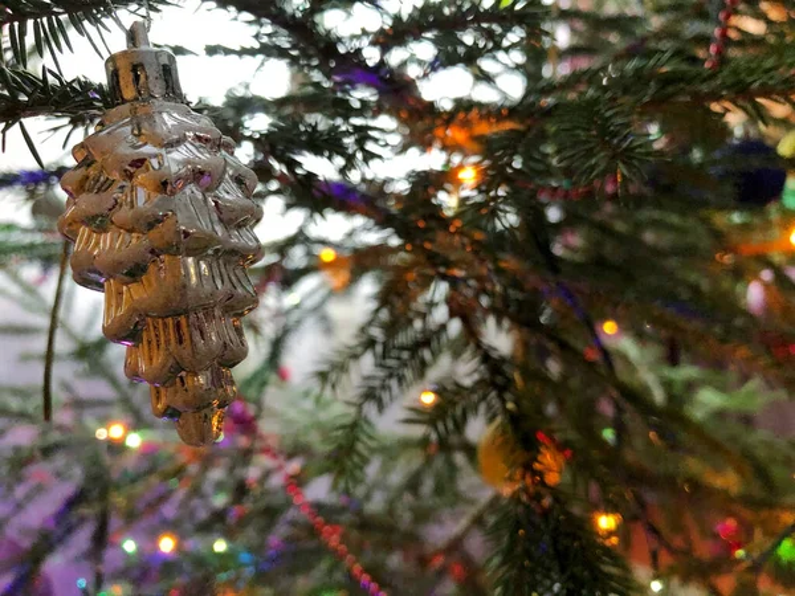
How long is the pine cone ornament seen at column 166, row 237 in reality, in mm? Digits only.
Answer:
88
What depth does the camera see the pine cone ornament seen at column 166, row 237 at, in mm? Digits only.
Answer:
186
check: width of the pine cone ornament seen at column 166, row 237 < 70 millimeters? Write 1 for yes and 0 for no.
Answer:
1
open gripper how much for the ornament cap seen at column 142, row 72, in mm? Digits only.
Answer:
15
